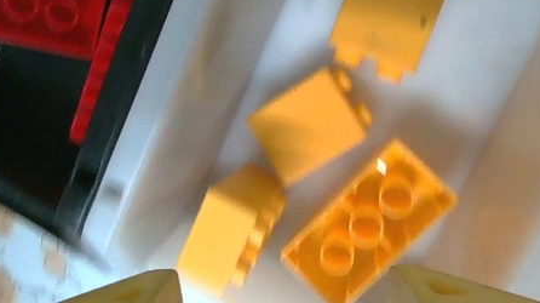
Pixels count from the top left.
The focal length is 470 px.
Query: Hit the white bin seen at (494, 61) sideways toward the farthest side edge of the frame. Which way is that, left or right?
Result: left
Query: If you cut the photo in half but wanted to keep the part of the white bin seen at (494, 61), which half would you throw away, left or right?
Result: left
